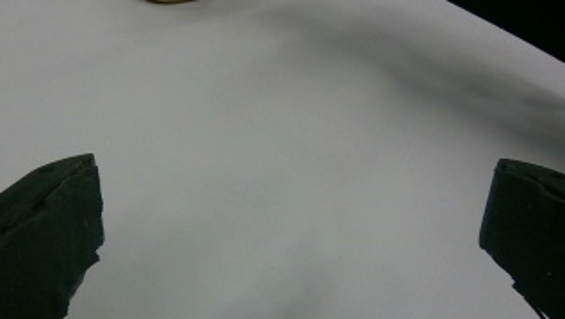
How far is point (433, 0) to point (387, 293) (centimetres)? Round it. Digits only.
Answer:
45
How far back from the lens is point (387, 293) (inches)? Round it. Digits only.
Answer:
7
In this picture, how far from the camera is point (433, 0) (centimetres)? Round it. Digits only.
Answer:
52
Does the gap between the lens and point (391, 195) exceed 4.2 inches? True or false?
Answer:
True
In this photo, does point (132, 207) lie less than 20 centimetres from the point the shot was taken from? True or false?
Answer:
True
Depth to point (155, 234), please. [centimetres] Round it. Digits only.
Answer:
17
